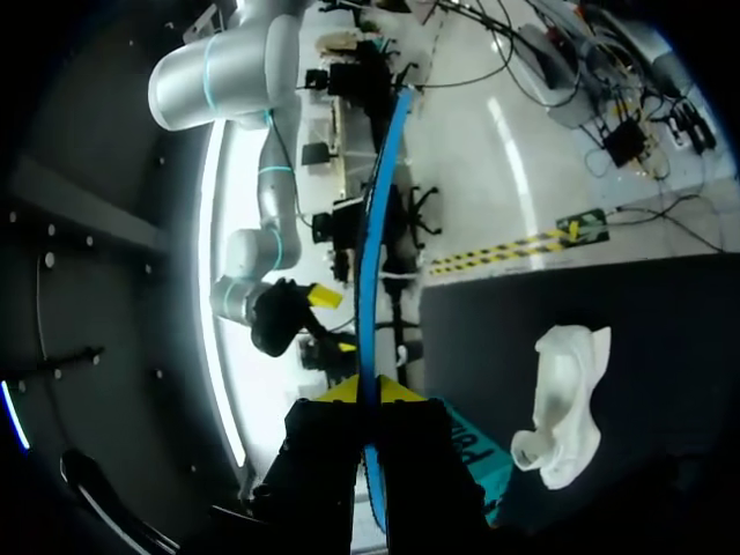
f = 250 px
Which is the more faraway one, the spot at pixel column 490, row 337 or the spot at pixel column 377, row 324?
The spot at pixel column 377, row 324.
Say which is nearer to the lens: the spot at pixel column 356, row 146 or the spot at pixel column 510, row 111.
The spot at pixel column 510, row 111.
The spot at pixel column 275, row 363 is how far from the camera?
2.84 meters.
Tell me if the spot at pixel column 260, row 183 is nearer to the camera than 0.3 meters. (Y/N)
N.
